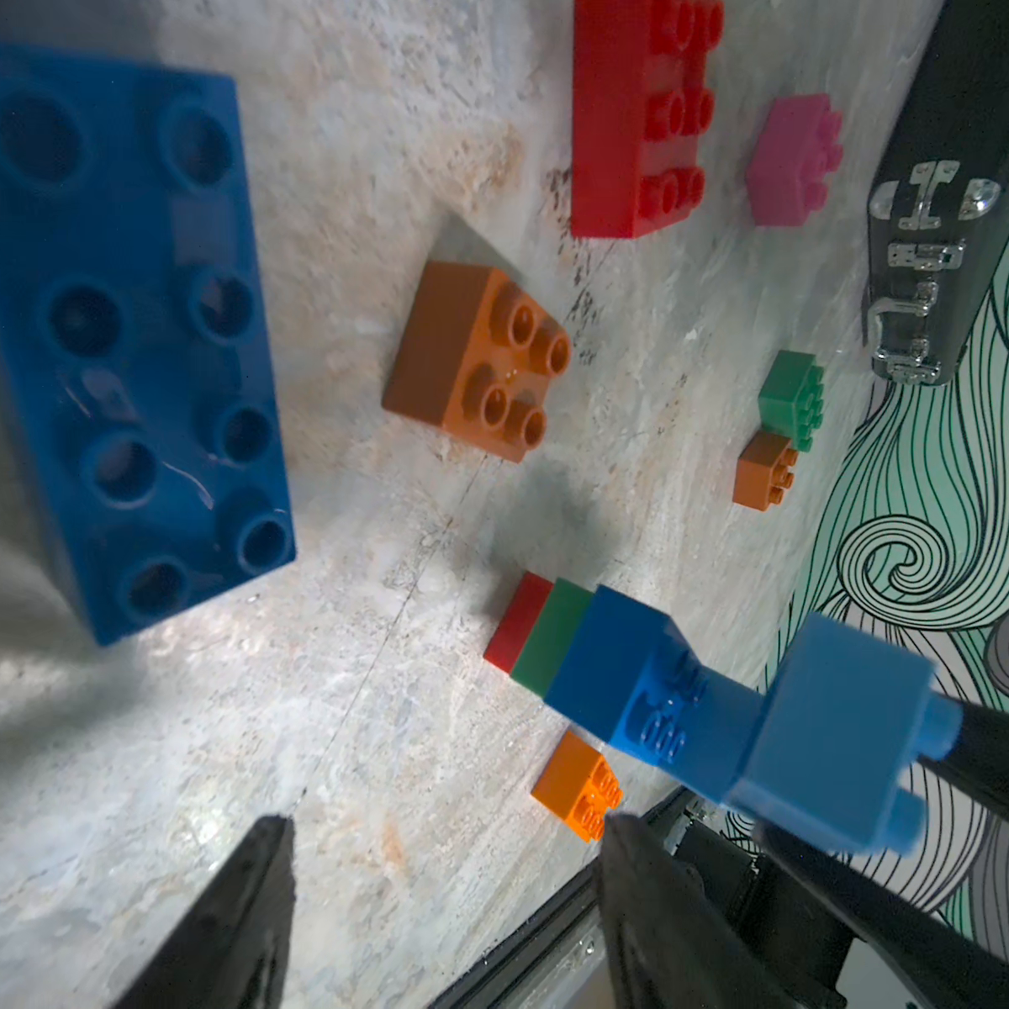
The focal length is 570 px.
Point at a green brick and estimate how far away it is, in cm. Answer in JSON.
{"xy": [549, 642], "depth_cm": 16.8}
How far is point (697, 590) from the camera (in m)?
0.365
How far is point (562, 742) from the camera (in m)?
0.266
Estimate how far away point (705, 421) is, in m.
0.283
